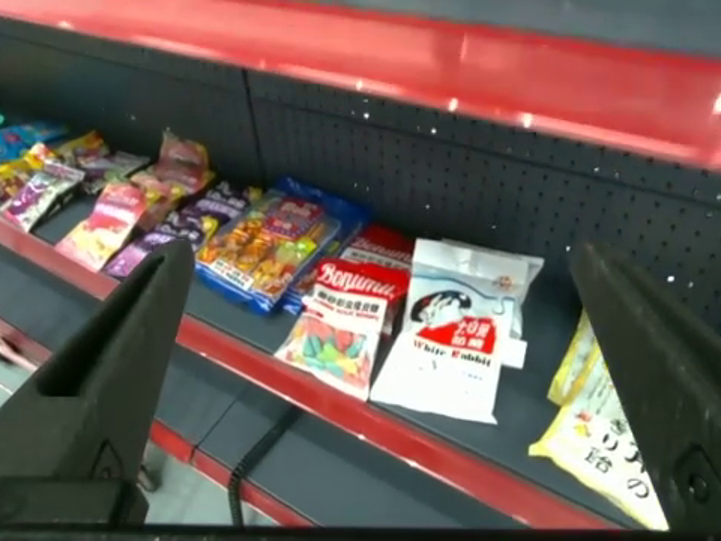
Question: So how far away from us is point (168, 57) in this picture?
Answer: 31.2 in

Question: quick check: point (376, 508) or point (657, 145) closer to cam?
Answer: Point (657, 145)

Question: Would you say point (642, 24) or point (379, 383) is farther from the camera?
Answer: Point (379, 383)

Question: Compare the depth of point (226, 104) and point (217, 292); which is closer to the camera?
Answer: Point (217, 292)

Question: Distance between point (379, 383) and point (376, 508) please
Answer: 16.2 in

